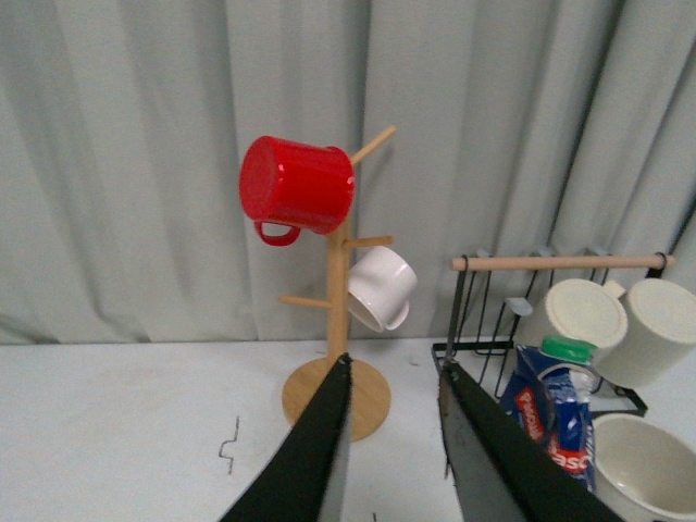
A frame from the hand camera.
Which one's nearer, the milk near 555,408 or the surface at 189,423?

the milk near 555,408

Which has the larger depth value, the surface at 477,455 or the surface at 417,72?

the surface at 417,72

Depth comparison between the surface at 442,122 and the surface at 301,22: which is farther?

the surface at 442,122

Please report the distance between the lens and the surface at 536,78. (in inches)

16.3 inches

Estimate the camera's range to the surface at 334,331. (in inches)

17.3 inches

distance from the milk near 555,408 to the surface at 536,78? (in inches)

12.3 inches

